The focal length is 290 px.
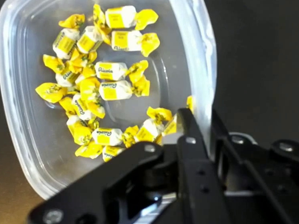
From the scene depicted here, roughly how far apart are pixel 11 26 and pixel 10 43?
1.3 centimetres

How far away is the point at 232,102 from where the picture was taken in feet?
1.021

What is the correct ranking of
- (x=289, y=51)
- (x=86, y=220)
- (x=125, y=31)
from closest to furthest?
(x=86, y=220) < (x=125, y=31) < (x=289, y=51)

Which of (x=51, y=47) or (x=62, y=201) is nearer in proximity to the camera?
(x=62, y=201)

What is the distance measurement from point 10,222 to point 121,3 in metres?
0.352

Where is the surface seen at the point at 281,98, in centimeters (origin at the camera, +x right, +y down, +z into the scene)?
(13.4, -1.4, 30.0)

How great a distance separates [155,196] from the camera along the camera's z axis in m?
0.126

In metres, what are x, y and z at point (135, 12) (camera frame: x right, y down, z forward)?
(-0.011, -0.080, 0.233)

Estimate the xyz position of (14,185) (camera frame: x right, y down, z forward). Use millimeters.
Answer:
(-183, 99, 398)

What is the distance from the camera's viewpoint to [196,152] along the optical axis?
118 millimetres

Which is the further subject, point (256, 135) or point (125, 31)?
point (256, 135)

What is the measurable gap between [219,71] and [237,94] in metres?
0.032

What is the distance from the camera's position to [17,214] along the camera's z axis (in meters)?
0.413

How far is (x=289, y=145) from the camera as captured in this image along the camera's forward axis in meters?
0.123

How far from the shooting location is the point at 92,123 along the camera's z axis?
26.4 centimetres

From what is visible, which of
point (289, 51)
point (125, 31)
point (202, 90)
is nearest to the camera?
point (202, 90)

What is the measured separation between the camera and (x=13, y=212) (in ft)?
1.355

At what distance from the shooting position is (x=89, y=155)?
0.855ft

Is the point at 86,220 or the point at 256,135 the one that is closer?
the point at 86,220

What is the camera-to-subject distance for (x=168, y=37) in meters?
0.244

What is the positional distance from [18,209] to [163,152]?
359 mm

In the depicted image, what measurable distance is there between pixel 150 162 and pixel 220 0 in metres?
0.221
